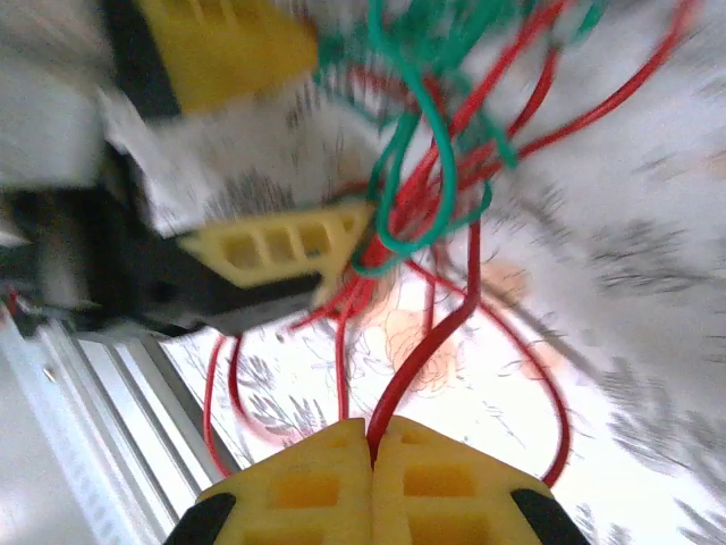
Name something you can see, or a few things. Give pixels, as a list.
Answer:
- red cable [430,340]

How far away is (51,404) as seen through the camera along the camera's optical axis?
31.2 centimetres

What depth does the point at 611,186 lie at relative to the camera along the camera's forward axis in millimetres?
127

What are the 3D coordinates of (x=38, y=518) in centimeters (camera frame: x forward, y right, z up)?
(33.4, -25.0, -18.7)

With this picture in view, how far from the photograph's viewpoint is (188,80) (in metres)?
0.160

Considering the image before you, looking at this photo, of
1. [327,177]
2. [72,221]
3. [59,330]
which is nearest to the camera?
[72,221]

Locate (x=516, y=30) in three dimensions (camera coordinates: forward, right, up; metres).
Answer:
(0.137, 0.047, 0.075)

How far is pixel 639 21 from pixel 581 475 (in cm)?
13.3

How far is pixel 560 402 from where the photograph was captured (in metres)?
0.137

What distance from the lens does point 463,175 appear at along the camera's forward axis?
14.2 cm

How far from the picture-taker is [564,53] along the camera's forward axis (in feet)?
0.430

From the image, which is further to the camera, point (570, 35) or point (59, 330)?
point (59, 330)

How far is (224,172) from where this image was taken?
209 mm

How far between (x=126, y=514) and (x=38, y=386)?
124 mm

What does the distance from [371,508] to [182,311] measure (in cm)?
7.7

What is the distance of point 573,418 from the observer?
13.6 centimetres

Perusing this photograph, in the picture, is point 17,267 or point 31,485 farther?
point 31,485

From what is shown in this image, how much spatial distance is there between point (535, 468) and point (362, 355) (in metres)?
0.072
